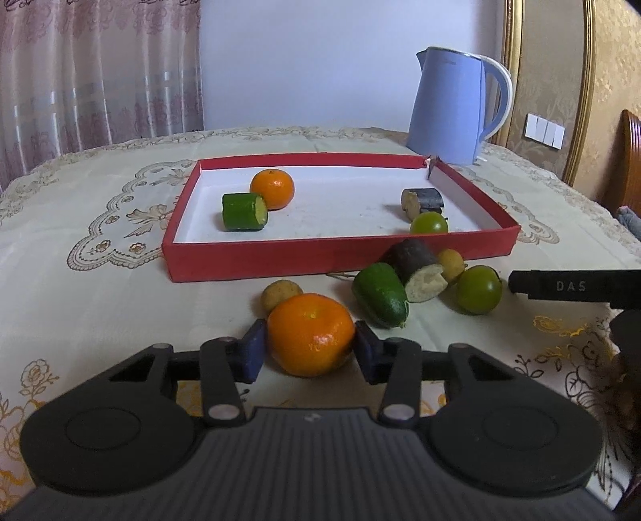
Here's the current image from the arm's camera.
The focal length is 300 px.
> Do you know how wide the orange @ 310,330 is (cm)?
Maybe 3.9 cm.
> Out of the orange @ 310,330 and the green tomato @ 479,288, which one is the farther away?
The green tomato is farther.
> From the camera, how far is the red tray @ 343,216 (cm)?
29.5 cm.
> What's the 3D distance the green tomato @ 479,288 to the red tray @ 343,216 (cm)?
Best guess: 15.4 cm.
